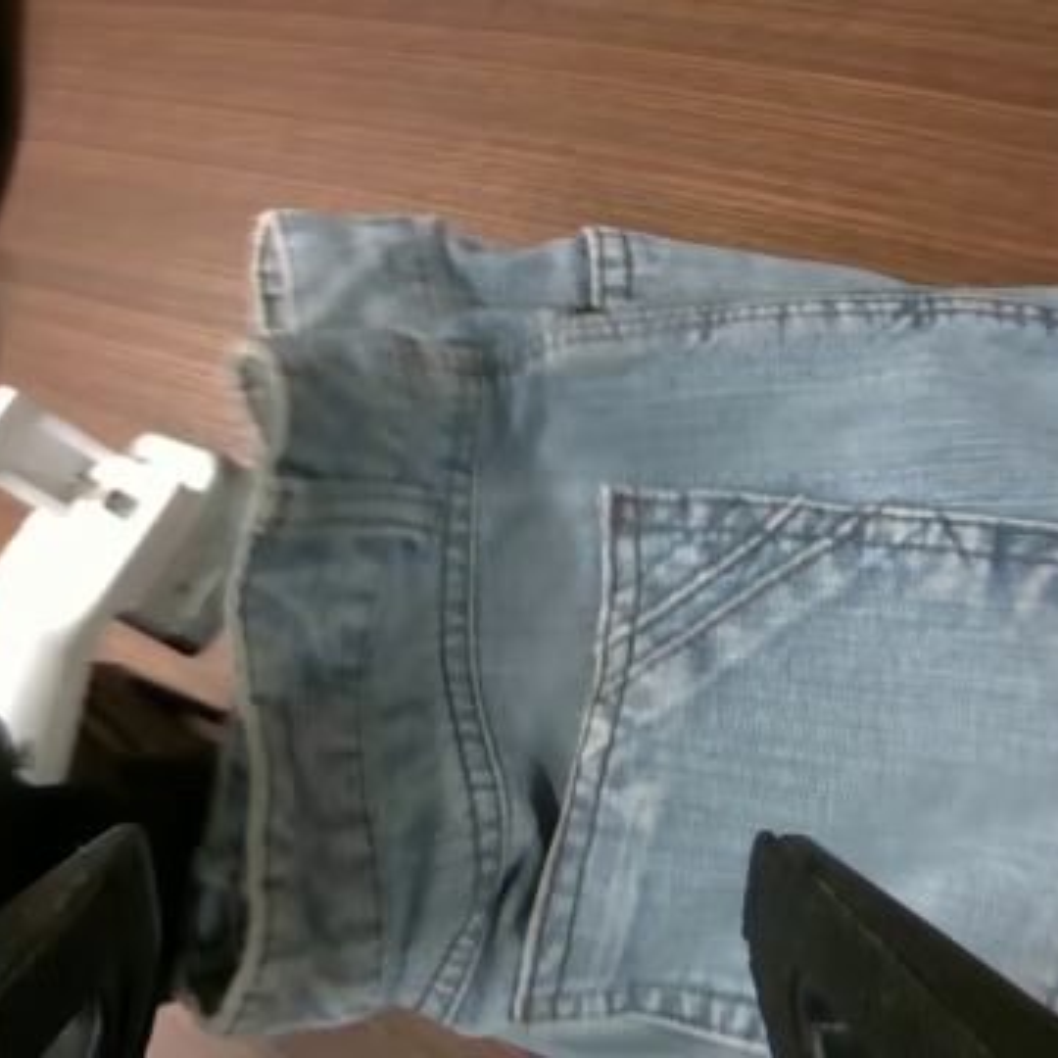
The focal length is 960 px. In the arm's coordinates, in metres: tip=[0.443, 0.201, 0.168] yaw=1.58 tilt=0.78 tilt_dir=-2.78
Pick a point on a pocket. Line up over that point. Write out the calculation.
Pocket: at (889, 686)
Where the gripper would land: (682, 836)
Offset right in the picture ≈ 0.053 m
Offset up in the picture ≈ 0.037 m
Picture right, in the arm's axes = (cos(yaw), sin(yaw)) = (cos(1.58), sin(1.58)) = (-0.009, 1.000)
Picture up, in the arm's axes = (-sin(yaw), cos(yaw)) = (-1.000, -0.009)
Move = offset right × picture right + offset up × picture up = 0.053 × (-0.009, 1.000) + 0.037 × (-1.000, -0.009) = (-0.037, 0.053) m
Goal = tip + move = (0.443, 0.201) + (-0.037, 0.053) = (0.406, 0.254) m
Distance to move = √((-0.037)² + 0.053²) = 0.065 m
Lined up already (within 0.02 m)? 0.065 ≥ 0.02, so no
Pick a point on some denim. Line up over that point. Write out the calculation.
Denim: at (856, 559)
Where the gripper would land: (682, 836)
Offset right in the picture ≈ 0.050 m
Offset up in the picture ≈ 0.069 m
Picture right, in the arm's axes = (cos(yaw), sin(yaw)) = (cos(1.58), sin(1.58)) = (-0.009, 1.000)
Picture up, in the arm's axes = (-sin(yaw), cos(yaw)) = (-1.000, -0.009)
Move = offset right × picture right + offset up × picture up = 0.050 × (-0.009, 1.000) + 0.069 × (-1.000, -0.009) = (-0.069, 0.049) m
Goal = tip + move = (0.443, 0.201) + (-0.069, 0.049) = (0.374, 0.250) m
Distance to move = √((-0.069)² + 0.049²) = 0.085 m
Lined up already (within 0.02 m)? 0.085 ≥ 0.02, so no
